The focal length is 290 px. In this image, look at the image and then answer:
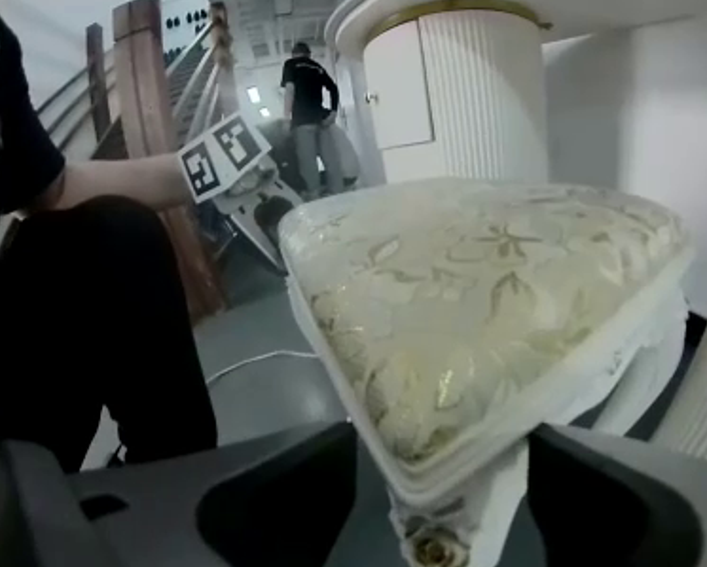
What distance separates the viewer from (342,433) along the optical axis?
0.283 ft

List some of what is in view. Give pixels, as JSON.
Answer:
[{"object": "distant person", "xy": [311, 107]}]

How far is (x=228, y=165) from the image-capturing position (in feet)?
0.982

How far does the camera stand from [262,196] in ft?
1.195

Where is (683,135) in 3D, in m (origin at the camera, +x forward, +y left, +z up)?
(0.330, -0.729, 0.361)

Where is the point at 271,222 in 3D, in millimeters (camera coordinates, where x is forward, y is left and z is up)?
(370, 106, 76)

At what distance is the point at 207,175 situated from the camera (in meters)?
0.311

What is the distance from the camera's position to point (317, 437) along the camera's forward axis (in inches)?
3.20

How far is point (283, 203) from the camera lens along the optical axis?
0.385m

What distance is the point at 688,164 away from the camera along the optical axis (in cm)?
33.9

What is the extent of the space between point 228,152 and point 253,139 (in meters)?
0.041

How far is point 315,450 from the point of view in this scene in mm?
75
